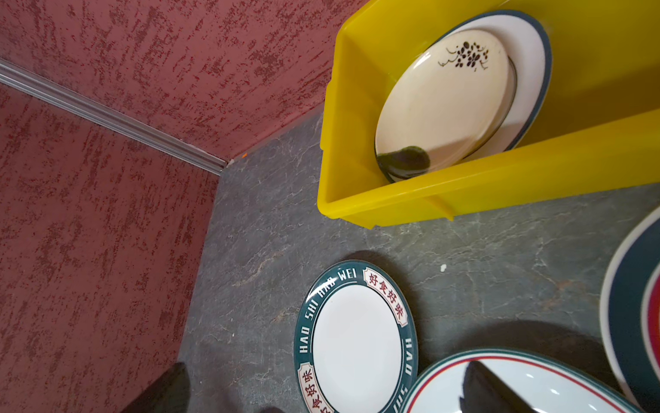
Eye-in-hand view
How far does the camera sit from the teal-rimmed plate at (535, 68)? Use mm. Approx. 244 millimeters
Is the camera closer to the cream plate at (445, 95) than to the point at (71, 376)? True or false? True
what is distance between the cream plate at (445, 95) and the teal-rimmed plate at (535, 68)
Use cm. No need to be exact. Approx. 9 centimeters
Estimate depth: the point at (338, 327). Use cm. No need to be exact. Approx. 36 centimeters
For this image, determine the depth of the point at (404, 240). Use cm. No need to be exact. Approx. 34 centimeters
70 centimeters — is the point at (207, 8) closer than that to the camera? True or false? True
